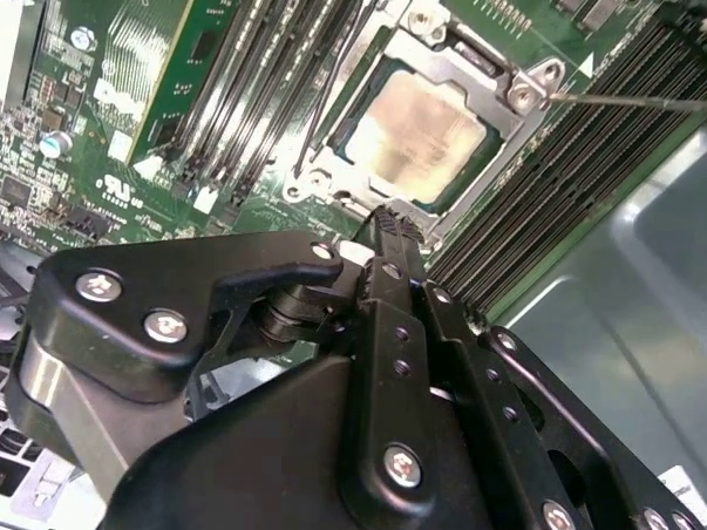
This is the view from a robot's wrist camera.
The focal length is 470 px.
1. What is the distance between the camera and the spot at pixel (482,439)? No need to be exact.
~8 centimetres
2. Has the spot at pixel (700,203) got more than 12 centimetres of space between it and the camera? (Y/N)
Y
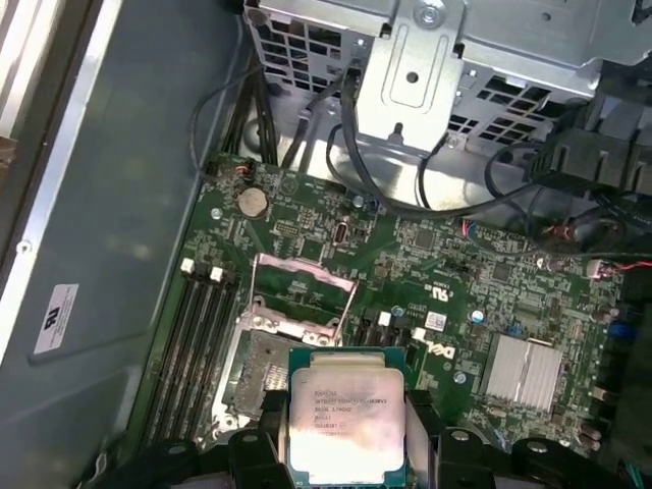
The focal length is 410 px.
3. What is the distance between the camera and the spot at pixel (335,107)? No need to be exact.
~30 centimetres
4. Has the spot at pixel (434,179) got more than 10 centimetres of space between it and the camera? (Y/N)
Y
